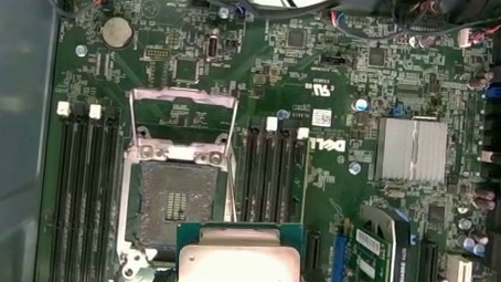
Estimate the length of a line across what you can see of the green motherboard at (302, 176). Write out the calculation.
True span ≈ 29.8 cm
Opposite edges: (46, 153), (472, 192)
Span in pixels = √((472 − 46)² + (192 − 153)²) = 428 px
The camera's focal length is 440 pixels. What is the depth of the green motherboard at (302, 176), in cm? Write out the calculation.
Depth = focal length × true span / span in pixels = 440 × 29.8 / 428 = 30.6 cm
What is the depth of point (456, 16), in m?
0.31
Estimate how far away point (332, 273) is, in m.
0.30
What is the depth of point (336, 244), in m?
0.30
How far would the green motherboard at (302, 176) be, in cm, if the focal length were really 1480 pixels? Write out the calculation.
Depth = focal length × true span / span in pixels = 1480 × 29.8 / 428 = 103.0 cm
